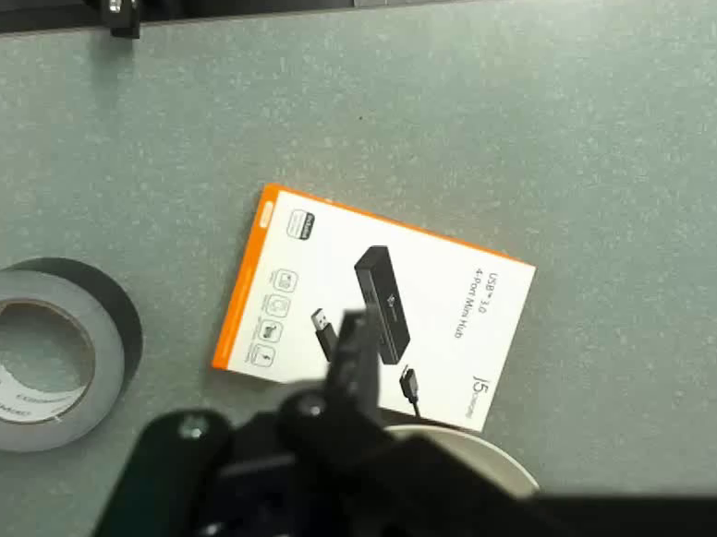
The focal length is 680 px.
How far away from the viewer does the surface at (512, 435) sit?
=> The surface at (512, 435) sits about 20.9 inches away.
What depth would a depth sensor at the camera report for the surface at (173, 93)?
=> Around 18.7 inches.
Find the distance between the surface at (3, 161) and the camera.
=> It's 18.7 inches away.
What's the length of the vector from the surface at (125, 513) to the surface at (708, 281)?
=> It's about 20.9 inches.
